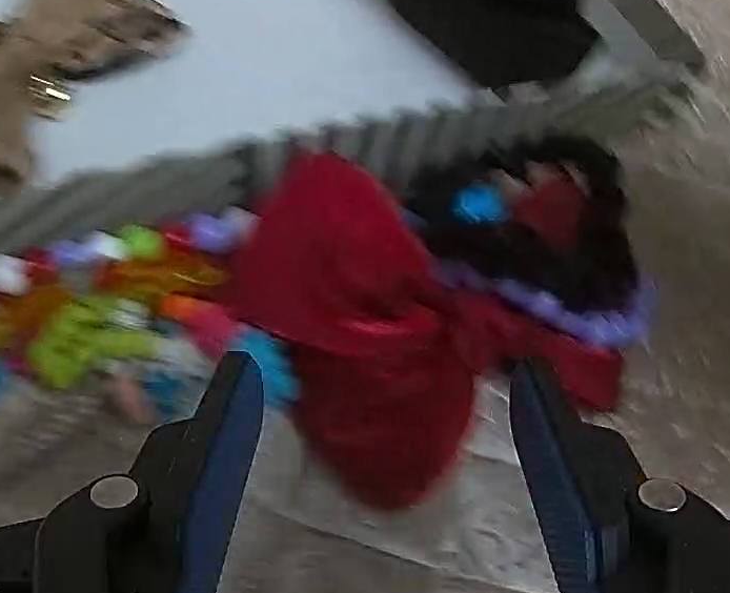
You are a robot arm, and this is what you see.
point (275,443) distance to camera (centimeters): 16
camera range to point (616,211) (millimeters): 167
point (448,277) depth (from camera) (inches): 6
